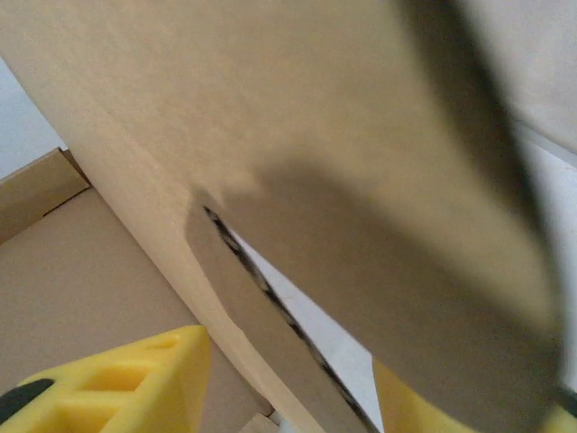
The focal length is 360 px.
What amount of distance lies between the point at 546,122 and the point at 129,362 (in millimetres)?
409

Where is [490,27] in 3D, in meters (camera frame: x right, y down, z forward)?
(0.197, -0.182, 0.338)

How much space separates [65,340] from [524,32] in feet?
1.519

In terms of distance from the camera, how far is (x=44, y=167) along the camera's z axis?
12.73 inches

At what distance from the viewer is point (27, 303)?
0.921 feet

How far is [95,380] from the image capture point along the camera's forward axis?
0.067 m

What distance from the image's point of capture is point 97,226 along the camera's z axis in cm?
32.0

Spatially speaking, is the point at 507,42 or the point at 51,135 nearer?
the point at 507,42

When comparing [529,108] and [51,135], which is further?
[51,135]

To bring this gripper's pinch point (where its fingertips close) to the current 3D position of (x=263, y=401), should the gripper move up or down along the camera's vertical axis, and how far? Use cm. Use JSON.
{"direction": "down", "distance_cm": 8.7}

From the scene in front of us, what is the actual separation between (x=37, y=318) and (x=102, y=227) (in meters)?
0.087

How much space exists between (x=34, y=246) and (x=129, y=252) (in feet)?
0.308

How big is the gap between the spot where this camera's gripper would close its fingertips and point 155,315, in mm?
205

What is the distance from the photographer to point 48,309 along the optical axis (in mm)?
277

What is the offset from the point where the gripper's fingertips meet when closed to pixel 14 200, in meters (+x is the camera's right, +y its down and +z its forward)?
(-0.250, -0.048, 0.227)

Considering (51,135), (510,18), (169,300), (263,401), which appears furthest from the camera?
(51,135)

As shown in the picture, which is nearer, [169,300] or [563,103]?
[169,300]

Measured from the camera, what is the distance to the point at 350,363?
0.235 meters

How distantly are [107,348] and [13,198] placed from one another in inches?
6.86

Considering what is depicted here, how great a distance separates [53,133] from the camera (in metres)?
0.394

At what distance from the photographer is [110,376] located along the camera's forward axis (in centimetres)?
7.1

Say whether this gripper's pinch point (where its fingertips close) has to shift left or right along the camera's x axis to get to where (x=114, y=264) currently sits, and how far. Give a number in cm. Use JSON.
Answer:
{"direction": "left", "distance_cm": 14.4}

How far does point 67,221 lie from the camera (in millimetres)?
327

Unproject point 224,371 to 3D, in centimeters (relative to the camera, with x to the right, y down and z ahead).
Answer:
(-4.3, 10.5, 24.1)

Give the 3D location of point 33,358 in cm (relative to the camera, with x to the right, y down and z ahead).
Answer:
(-18.5, 10.4, 25.6)

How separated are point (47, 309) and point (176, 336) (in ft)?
0.843

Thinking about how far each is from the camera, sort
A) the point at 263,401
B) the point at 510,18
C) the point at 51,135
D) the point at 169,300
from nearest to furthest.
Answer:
the point at 263,401
the point at 169,300
the point at 510,18
the point at 51,135
